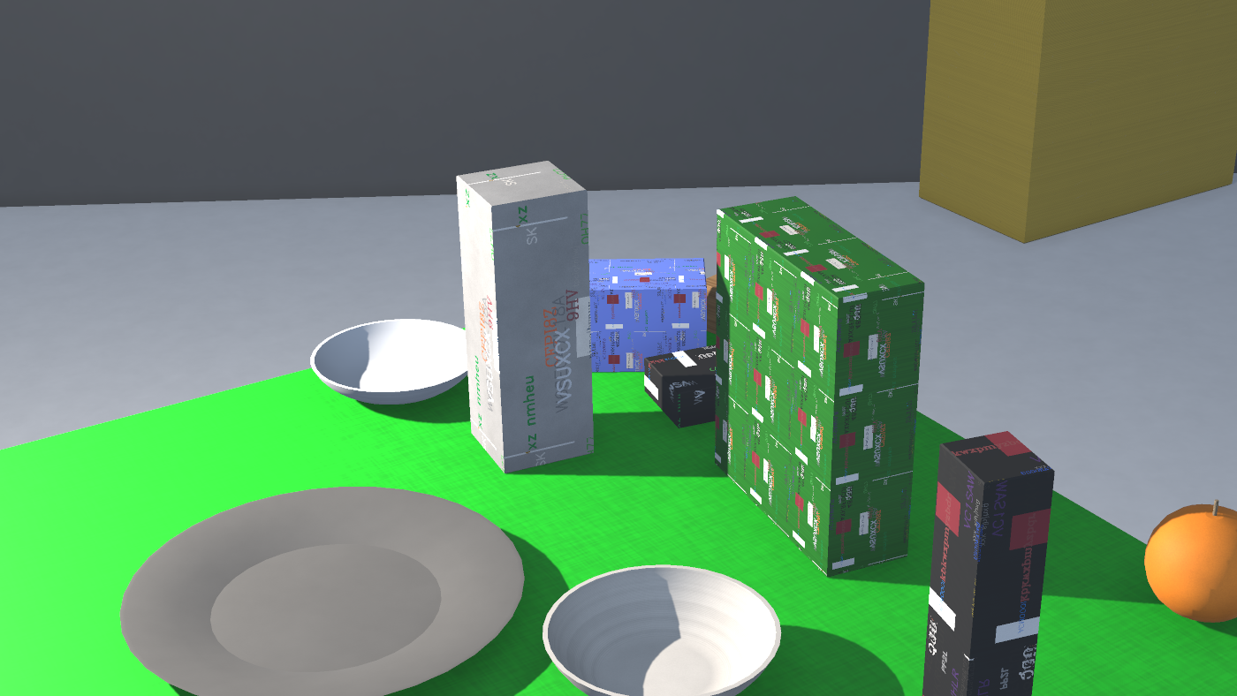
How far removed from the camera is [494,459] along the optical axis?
1286 millimetres

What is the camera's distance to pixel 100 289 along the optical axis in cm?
383.6

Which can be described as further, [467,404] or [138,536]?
[467,404]

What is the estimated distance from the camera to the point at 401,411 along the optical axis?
1.361 metres

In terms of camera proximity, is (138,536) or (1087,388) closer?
(138,536)

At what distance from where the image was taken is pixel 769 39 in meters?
4.191

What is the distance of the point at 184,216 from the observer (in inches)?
166.25

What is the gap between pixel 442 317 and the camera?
367.3 centimetres

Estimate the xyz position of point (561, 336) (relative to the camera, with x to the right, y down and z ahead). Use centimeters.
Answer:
(-4.0, -0.8, 124.5)

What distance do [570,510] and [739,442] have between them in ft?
0.414

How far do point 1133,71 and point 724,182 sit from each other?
3.251ft

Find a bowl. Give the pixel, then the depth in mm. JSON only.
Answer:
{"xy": [392, 360], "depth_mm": 1431}

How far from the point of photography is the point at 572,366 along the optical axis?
125.9cm

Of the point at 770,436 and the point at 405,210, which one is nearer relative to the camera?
the point at 770,436

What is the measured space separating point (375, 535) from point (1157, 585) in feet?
1.650

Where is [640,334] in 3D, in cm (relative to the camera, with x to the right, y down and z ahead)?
(1.7, -1.1, 140.1)

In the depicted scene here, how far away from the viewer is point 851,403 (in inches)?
42.97

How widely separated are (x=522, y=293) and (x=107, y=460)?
0.341m
